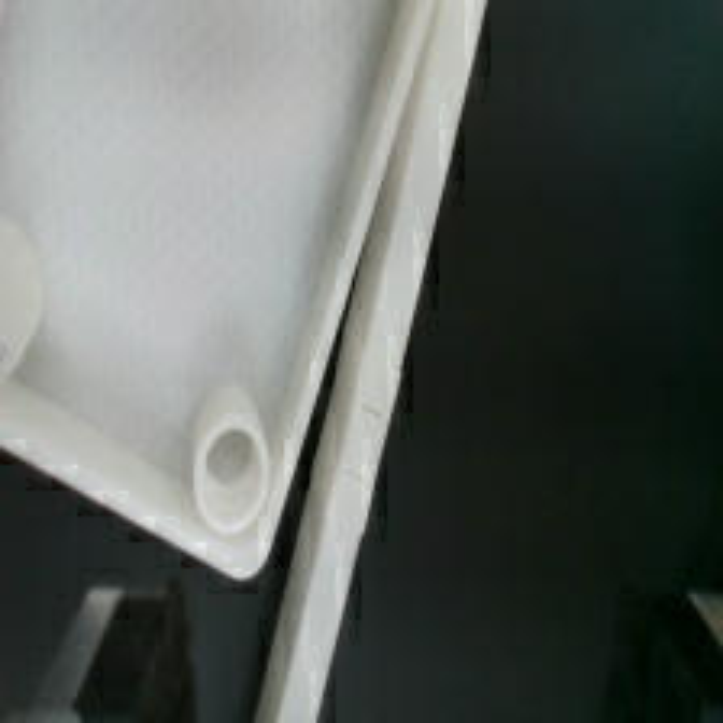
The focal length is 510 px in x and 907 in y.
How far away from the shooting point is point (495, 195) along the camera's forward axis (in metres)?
0.283

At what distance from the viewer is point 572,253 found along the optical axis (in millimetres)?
308

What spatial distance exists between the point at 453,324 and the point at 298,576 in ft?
0.378

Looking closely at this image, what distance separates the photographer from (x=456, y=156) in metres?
0.272

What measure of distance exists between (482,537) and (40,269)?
0.822 ft

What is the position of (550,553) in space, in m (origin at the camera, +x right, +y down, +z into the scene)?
(0.123, 0.075, 0.343)

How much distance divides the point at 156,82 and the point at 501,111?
0.568ft

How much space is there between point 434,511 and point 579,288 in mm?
118

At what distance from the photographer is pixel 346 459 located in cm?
24.8

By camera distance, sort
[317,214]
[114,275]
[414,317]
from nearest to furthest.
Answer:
[114,275] → [317,214] → [414,317]

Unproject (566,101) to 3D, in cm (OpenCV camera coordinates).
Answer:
(11.3, -8.1, 28.9)

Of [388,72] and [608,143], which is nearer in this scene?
[388,72]

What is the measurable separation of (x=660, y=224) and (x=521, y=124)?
11.4cm

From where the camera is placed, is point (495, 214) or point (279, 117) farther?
point (495, 214)

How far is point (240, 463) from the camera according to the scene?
0.246 m

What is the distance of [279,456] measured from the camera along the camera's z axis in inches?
9.42

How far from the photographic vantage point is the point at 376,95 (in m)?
0.247

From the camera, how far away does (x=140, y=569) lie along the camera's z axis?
252 mm

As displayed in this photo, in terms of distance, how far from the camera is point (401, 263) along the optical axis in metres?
0.240

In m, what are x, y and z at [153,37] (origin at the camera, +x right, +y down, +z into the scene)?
(-0.090, -0.076, 0.216)

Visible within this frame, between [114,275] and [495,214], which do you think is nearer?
[114,275]

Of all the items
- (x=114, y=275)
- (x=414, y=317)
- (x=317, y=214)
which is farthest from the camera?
(x=414, y=317)

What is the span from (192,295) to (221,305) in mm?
13
